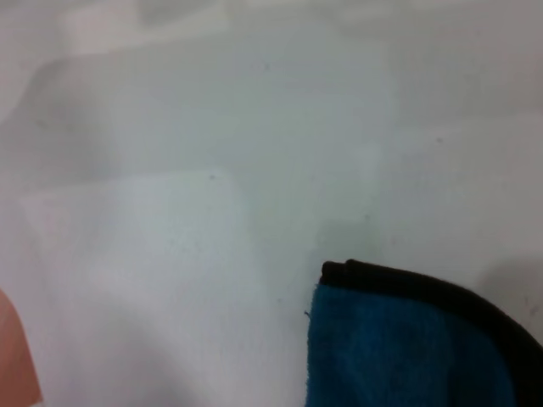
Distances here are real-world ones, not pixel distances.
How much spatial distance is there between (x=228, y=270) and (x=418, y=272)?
7.9cm

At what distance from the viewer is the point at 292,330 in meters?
0.210

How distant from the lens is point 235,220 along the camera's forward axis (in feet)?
0.739

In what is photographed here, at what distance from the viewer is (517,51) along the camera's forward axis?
0.752ft

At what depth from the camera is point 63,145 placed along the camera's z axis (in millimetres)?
245

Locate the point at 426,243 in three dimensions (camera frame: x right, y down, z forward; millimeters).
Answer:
(62, 16, 213)

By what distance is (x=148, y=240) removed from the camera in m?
0.227

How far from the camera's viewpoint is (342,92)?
234mm

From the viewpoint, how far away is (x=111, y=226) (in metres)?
0.231

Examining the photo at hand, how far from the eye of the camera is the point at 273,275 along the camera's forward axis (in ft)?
0.712

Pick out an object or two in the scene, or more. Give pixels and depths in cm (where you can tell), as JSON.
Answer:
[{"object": "bare white tabletop", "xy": [212, 127], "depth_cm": 23.8}, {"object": "rag", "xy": [407, 339]}]

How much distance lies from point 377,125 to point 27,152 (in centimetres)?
16.4

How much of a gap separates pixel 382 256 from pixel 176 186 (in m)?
0.096

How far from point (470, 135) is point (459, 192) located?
1.03 inches

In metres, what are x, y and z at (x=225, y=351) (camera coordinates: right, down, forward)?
(-0.021, 0.060, 0.211)
